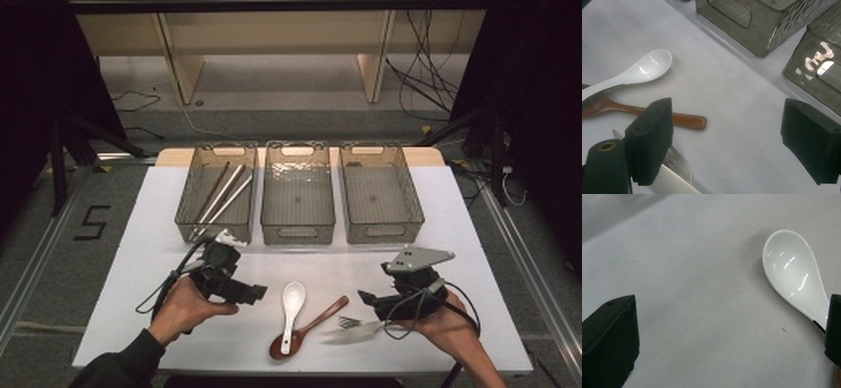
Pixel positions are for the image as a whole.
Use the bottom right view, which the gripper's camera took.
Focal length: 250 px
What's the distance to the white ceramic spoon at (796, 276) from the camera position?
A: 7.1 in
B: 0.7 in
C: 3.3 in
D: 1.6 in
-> A
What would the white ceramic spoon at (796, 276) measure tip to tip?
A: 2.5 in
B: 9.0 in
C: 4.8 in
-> A
